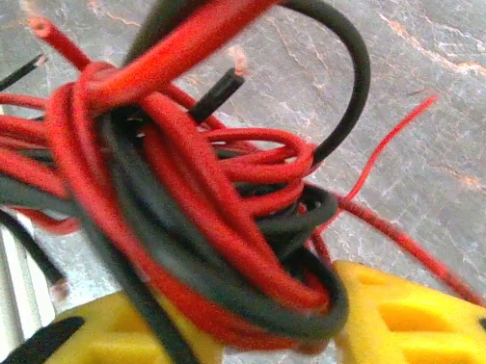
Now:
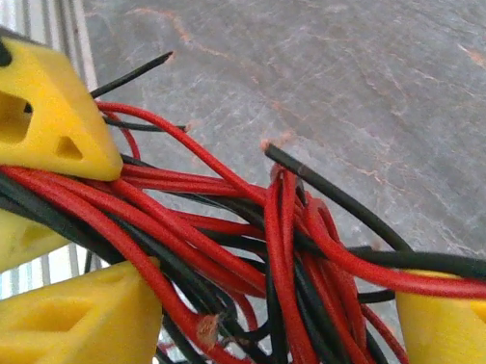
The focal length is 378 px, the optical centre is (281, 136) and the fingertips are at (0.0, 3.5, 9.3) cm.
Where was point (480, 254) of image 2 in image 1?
[395, 224]
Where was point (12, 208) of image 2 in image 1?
out of view
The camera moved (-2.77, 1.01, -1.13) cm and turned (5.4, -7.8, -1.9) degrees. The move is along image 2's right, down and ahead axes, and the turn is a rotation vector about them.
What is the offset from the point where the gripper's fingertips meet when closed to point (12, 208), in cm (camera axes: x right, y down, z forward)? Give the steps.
Same point in image 1: out of view, so can't triangulate
Depth by eye ≈ 7.9 cm
Right of the camera = (x − centre x) × depth ÷ focal length = (12 − 281) × 7.9 ÷ 378 = -5.6 cm
Down from the camera = (y − centre y) × depth ÷ focal length = (208 − 136) × 7.9 ÷ 378 = 1.5 cm
From the fingertips = (right, down, depth) − fingertips = (-5.6, 1.5, 7.9) − (0.0, 3.5, 9.3) = (-5.6, -2.0, -1.4) cm
Between the fingers? no
